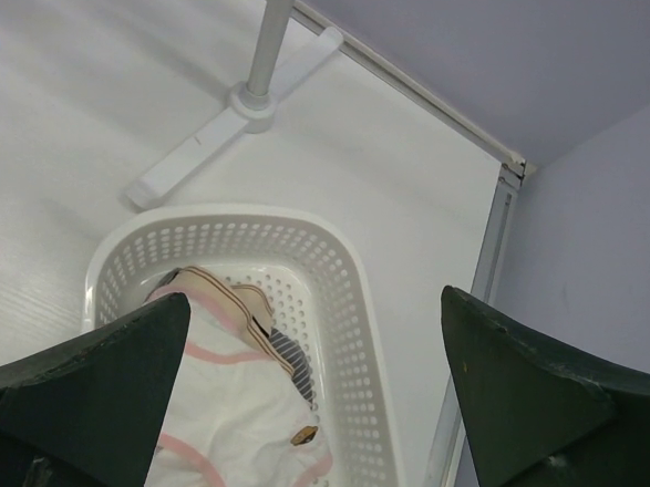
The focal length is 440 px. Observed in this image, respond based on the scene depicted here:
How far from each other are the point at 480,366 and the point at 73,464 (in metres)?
0.092

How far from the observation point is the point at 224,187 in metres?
0.486

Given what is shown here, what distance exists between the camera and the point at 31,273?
386mm

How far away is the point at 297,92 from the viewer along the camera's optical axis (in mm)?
571

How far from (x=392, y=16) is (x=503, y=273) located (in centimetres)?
40.1

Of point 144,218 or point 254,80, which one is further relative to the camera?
point 254,80

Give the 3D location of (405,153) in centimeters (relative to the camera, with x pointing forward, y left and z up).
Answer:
(61.1, -11.3, 12.6)

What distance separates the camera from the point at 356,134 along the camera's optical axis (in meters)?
0.587

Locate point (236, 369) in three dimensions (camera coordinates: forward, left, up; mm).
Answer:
(328, 66, -94)

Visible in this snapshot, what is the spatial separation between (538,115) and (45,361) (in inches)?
27.82

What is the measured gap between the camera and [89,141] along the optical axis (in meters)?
0.444

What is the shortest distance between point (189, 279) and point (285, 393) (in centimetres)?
11.8

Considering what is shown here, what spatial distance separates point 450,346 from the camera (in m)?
0.137

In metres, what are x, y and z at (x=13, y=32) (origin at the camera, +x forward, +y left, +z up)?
(0.450, 0.322, 0.218)

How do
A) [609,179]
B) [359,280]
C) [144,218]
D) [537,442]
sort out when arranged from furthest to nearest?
[609,179], [359,280], [144,218], [537,442]

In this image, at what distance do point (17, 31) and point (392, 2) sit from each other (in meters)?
0.449

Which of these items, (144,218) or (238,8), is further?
(238,8)

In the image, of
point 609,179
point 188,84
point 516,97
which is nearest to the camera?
point 188,84

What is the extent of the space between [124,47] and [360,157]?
0.307m

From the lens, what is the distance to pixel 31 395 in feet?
0.234

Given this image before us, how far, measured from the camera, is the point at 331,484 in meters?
0.421

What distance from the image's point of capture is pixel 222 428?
316 mm

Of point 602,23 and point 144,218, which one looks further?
point 602,23
